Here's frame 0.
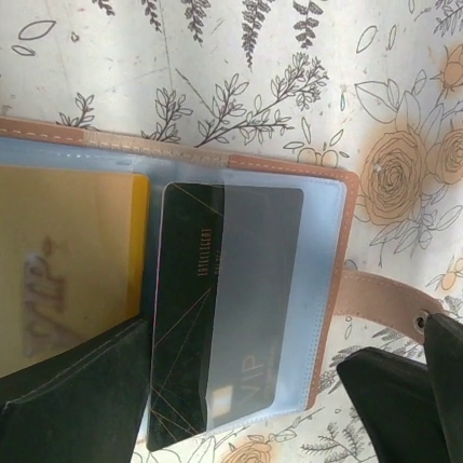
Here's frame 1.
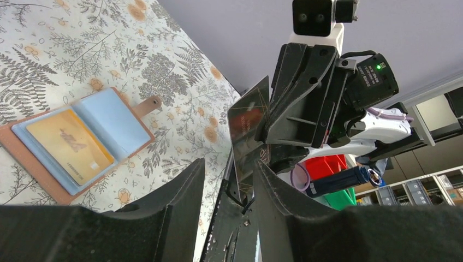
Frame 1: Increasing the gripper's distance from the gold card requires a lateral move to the right.
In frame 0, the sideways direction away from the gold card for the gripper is right.
